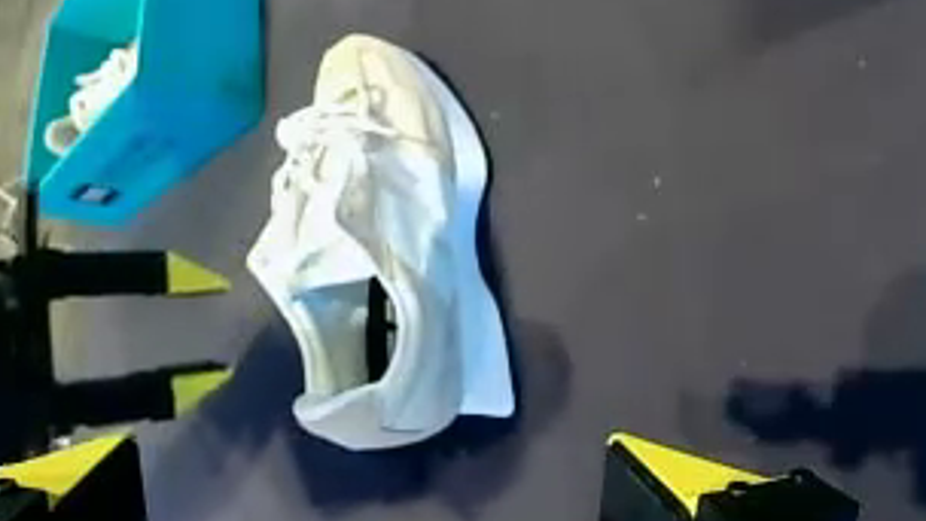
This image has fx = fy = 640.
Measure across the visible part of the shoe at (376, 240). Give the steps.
Real size ≈ 14.0 cm
Edges: (247, 256), (477, 229)
Apparent size = sqrt((477 - 247)^2 + (256 - 229)^2) = 232 px
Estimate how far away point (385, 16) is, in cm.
50.6
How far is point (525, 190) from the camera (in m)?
0.38
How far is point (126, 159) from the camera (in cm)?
64.9
